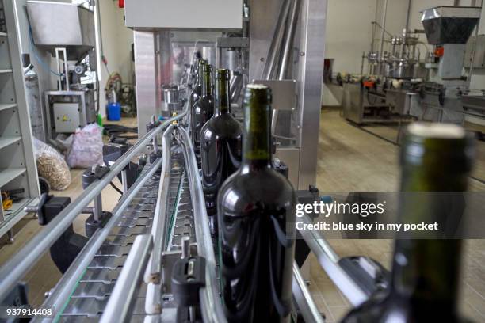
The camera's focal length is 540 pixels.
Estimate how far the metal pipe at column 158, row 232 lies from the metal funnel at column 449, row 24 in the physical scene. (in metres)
4.21
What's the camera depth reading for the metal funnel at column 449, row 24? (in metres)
4.88
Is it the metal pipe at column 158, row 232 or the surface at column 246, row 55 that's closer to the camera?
metal pipe at column 158, row 232
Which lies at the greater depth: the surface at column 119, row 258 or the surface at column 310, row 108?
surface at column 310, row 108
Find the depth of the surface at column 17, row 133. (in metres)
3.83
